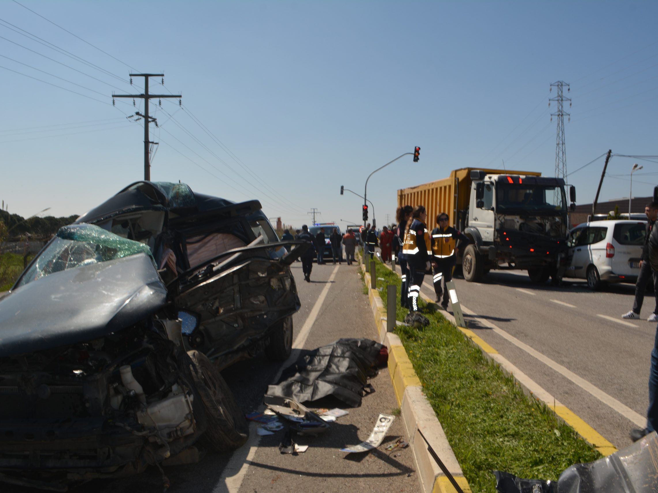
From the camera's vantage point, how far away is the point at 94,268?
12.1 ft

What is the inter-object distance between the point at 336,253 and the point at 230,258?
24216 millimetres

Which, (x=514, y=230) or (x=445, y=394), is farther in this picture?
(x=514, y=230)

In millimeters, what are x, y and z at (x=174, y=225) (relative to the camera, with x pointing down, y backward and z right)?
(-220, -5529, -1613)

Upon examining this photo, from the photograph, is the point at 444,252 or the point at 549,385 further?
the point at 444,252

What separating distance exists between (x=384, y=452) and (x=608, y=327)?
20.6 ft

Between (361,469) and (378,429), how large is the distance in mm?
681

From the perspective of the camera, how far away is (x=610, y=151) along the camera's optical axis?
3720 centimetres

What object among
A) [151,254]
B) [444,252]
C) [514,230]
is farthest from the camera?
[514,230]

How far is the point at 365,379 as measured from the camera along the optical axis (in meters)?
5.55

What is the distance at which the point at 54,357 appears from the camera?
2.98 metres

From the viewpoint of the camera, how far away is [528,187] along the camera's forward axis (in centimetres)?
1547

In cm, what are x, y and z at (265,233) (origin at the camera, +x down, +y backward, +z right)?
(-16, -672, -80)

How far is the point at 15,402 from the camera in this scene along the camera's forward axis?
299cm

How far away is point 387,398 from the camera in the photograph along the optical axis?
5147 mm

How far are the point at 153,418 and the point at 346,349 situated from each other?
3162mm

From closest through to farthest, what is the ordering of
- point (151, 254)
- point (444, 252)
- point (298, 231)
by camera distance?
1. point (151, 254)
2. point (444, 252)
3. point (298, 231)

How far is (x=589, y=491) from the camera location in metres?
2.50

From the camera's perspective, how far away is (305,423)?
427 cm

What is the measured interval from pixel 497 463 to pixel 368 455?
1.03 meters

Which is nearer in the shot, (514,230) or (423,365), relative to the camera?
(423,365)

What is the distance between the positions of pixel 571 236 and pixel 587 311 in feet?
19.3

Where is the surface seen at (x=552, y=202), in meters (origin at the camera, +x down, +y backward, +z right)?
(-1.34, -15.64, 6.75)
